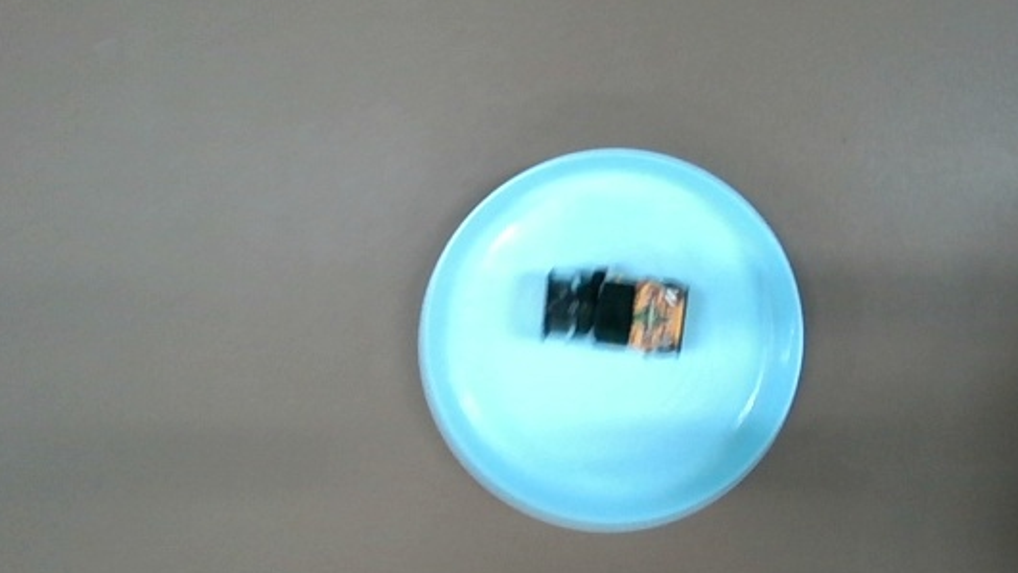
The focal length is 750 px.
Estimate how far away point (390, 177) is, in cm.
37.2
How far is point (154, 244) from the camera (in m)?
0.380
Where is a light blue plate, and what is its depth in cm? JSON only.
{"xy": [597, 437], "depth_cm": 38.2}
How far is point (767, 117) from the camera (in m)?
0.363
